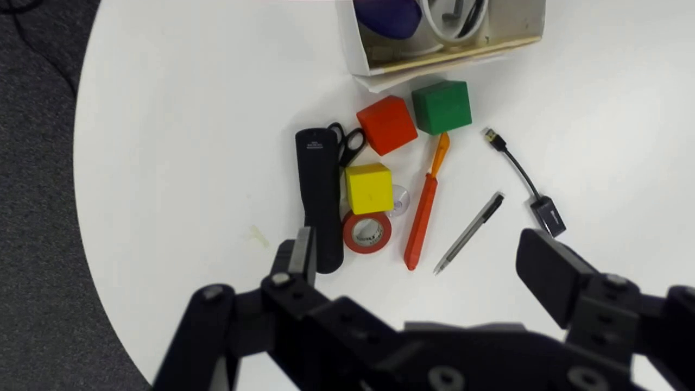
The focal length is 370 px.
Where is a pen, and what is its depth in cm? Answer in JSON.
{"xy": [468, 235], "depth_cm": 53.2}
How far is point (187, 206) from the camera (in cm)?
46.4
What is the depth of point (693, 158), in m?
0.543
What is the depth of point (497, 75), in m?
0.465
